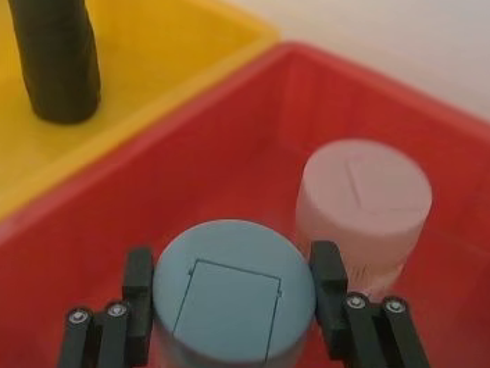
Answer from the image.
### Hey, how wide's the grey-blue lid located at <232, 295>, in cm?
4.3 cm

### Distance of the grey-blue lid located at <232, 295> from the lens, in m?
0.147 m

